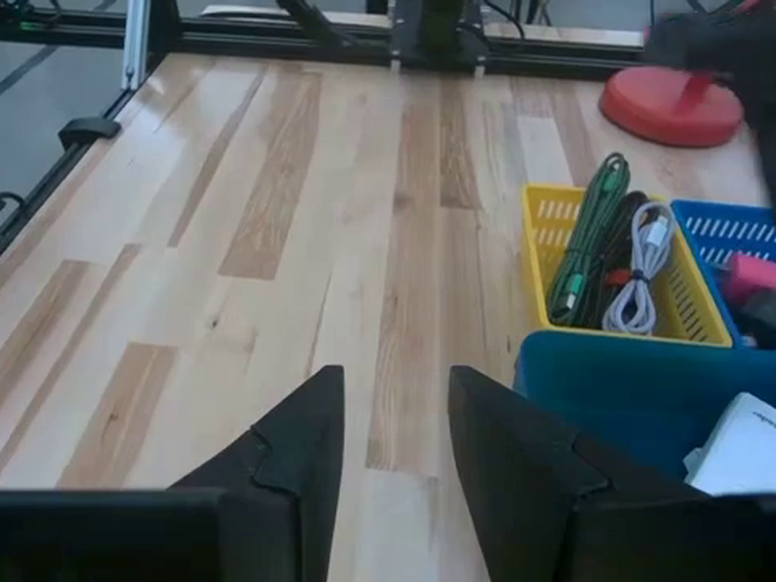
Operator: What's the horizontal offset of the blue basket at column 725, row 227 from the tool tip in this view (inches)? Roughly is fine.
Robot: Right by 11 inches.
Operator: fingertips to the blue basket at column 725, row 227, forward component along the gripper's pointing direction only (inches)? Roughly is fine.
Robot: 12 inches.
Operator: How should I move, left or right, to get my gripper in line with the yellow basket at column 689, row 314?
Robot: Right.
